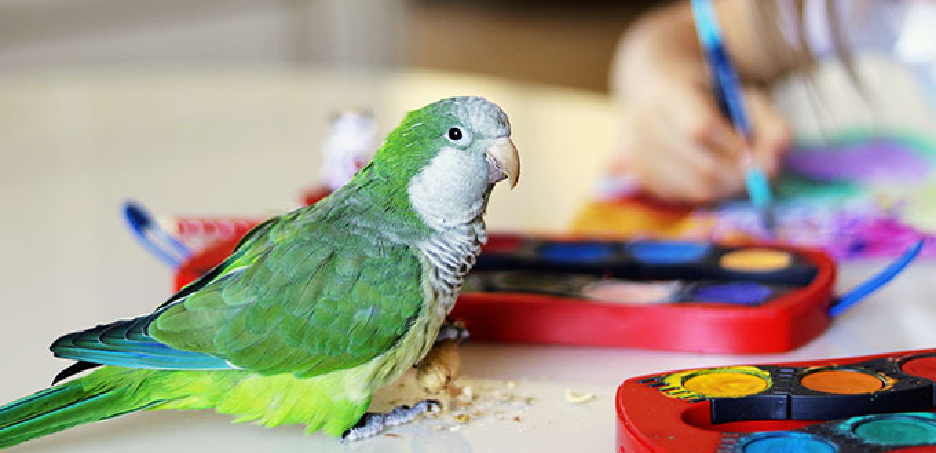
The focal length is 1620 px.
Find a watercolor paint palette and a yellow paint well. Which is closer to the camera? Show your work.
Watercolor paint palette: pixel (633, 295), depth ≈ 61.7 cm
Yellow paint well: pixel (719, 382), depth ≈ 51.8 cm
Comparison: 51.8 < 61.7
Closer: yellow paint well
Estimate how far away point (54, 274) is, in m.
0.710
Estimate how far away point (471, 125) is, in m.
0.514
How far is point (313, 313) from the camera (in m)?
0.508
